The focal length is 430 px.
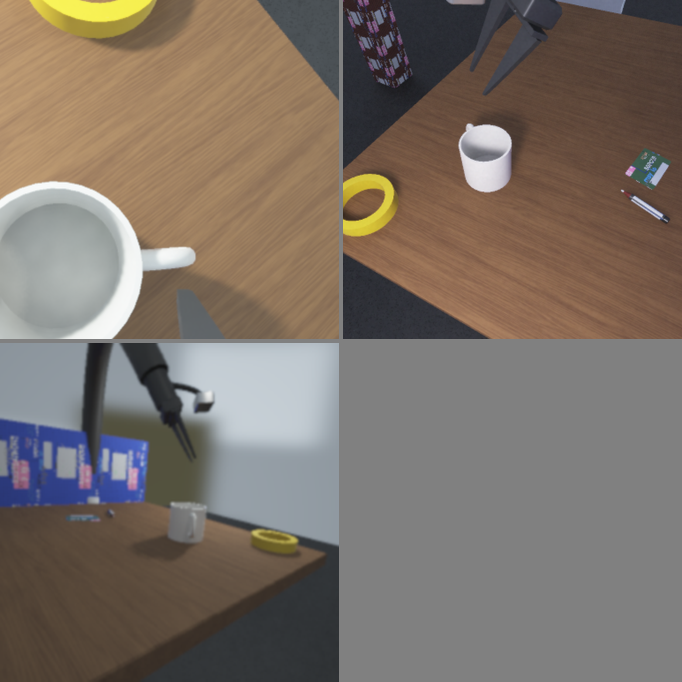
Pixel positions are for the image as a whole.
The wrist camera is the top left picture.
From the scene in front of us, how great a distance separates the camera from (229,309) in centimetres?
29.9

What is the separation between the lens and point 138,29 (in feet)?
1.052

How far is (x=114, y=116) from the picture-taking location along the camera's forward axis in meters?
0.305

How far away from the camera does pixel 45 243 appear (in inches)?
10.83

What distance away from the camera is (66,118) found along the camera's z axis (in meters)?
0.297

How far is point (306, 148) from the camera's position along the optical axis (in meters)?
0.334
